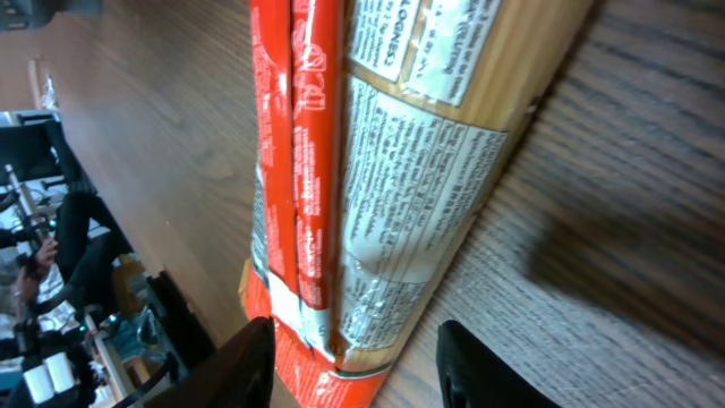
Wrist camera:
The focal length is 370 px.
Estimate depth: pixel (483, 381).
Around 65 millimetres
How far from the camera would you say pixel (687, 170) is?
Around 73 millimetres
Estimate how far pixel (133, 20) lies from pixel (483, 381) in the physical scene.
Around 309 millimetres
Measure the straight-line distance from pixel (687, 170) to pixel (141, 117).
Around 345 millimetres
What's the depth to pixel (141, 117)?
Around 304 millimetres
